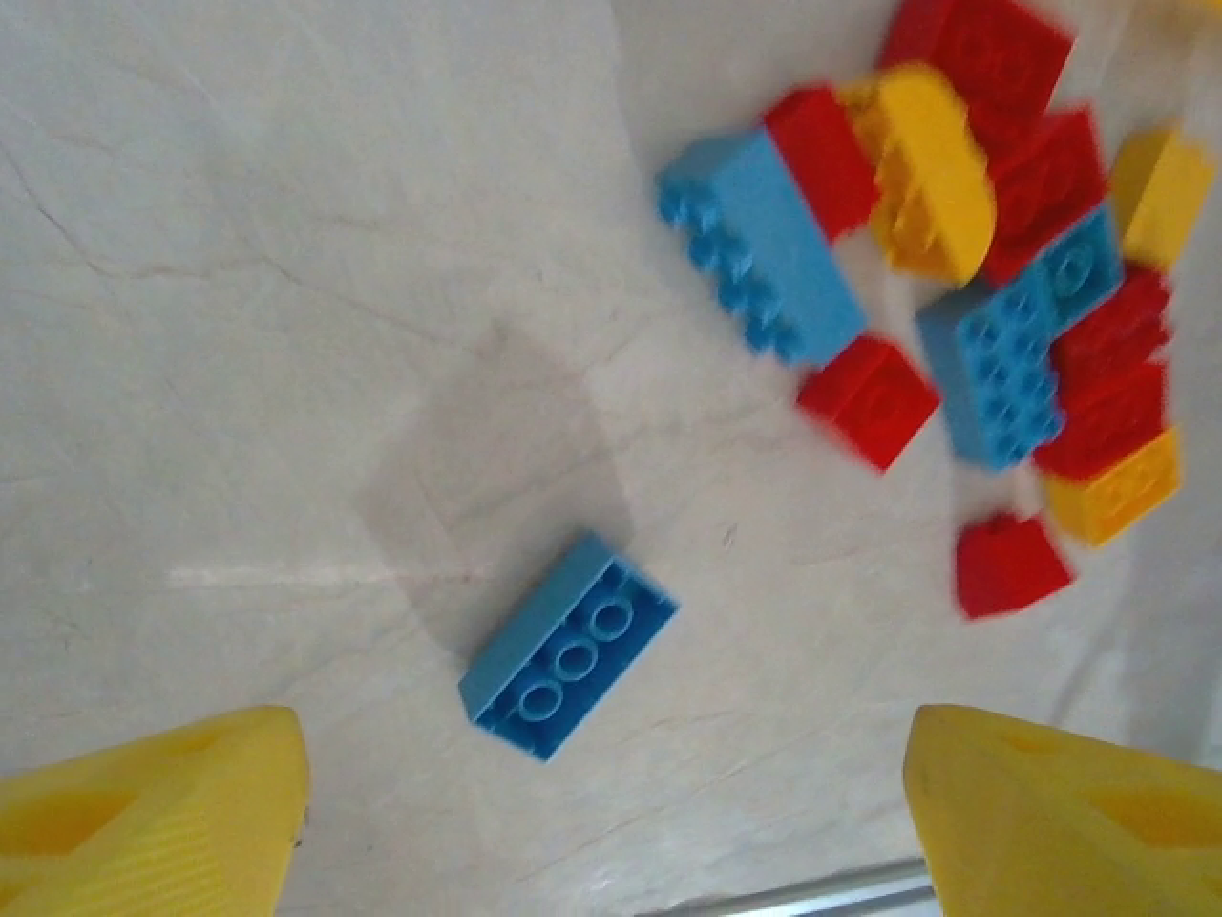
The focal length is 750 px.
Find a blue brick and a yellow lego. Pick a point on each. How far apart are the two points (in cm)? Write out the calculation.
Blue brick: pixel (592, 616), depth ≈ 21.8 cm
Yellow lego: pixel (936, 214), depth ≈ 20.7 cm
Offset in the image plane ≈ 14.8 cm
Depth offset = 21.8 - 20.7 = 1.1 cm
Distance = √(offset in the image plane² + depth offset²) = √(14.8² + 1.1²) = 14.8 cm
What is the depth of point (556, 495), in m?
0.23
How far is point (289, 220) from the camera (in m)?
0.18
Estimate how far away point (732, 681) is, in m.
0.28
